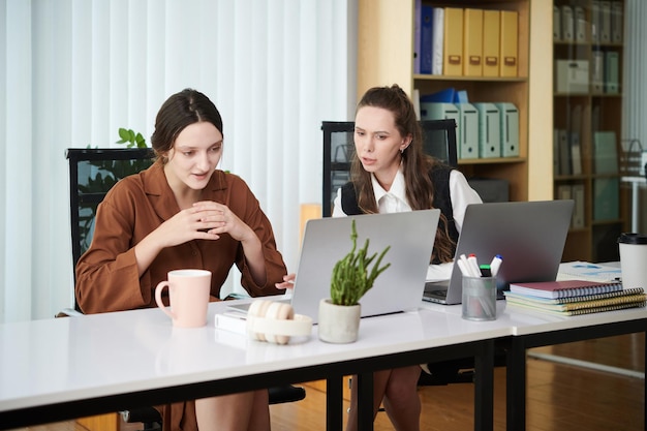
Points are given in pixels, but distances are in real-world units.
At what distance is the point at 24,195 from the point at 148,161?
1035 millimetres

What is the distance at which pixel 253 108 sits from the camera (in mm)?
4188

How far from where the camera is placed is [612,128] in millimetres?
4457

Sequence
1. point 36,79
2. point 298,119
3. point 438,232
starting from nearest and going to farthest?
point 438,232 < point 36,79 < point 298,119

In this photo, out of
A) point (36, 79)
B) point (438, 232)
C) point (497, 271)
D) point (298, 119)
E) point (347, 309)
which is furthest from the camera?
point (298, 119)

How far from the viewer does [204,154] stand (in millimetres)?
2312

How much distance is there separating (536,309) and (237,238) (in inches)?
29.3

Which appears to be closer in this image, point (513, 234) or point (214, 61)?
point (513, 234)

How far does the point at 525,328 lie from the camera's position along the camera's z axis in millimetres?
1901

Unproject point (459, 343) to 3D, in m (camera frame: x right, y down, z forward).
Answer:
(0.27, 0.25, 1.81)

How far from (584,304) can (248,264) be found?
0.86 meters

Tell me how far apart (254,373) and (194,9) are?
2.73 metres

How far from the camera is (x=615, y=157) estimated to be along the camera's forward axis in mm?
4473

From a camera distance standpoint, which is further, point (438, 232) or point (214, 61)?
point (214, 61)

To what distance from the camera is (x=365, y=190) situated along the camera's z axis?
2.75 m

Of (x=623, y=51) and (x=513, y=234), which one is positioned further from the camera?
(x=623, y=51)

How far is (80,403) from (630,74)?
3.61 meters

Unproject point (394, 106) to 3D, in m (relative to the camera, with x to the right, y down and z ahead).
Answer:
(0.21, -0.33, 2.80)

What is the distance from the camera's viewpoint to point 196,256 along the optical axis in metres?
2.35

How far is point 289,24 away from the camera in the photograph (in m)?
4.27

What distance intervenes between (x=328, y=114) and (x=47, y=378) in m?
3.11

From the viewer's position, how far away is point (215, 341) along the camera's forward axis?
171 cm

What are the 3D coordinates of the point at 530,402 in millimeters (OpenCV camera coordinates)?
(855, 771, 3828)
